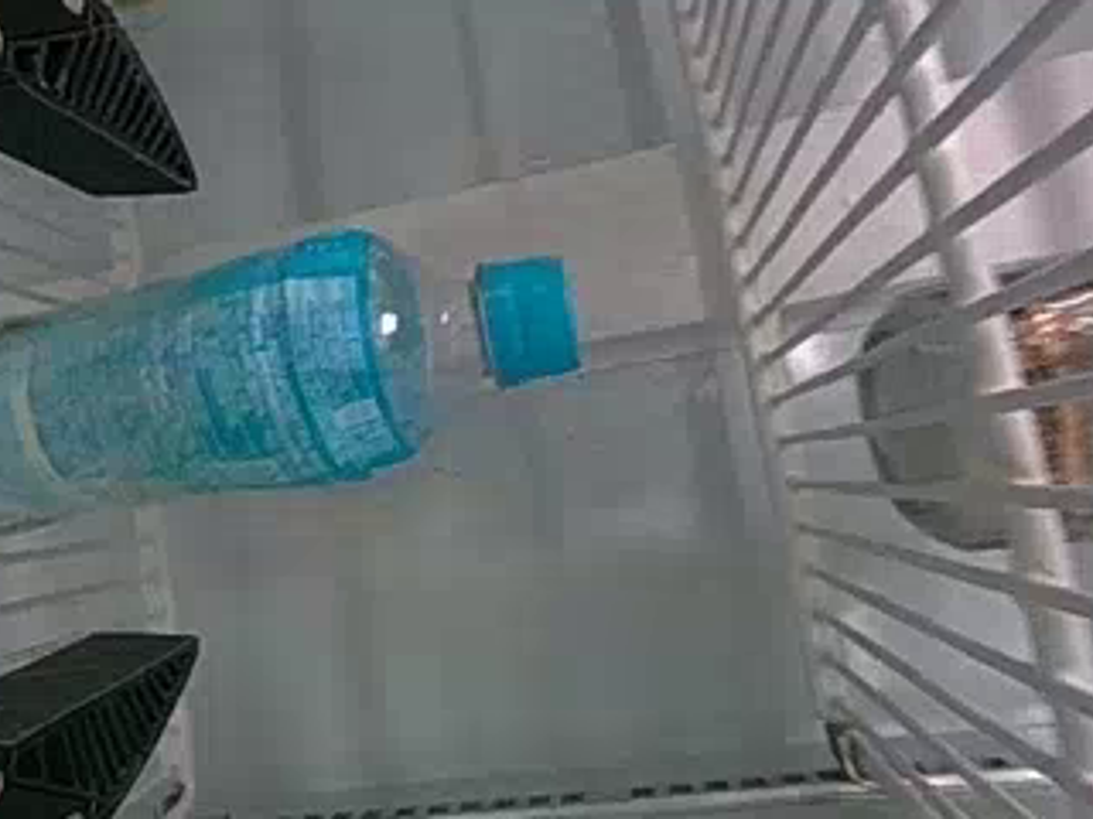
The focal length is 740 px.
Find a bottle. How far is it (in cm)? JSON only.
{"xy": [254, 377], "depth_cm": 16.7}
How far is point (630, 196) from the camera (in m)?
0.340
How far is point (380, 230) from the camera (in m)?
0.360
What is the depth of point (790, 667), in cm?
32.4
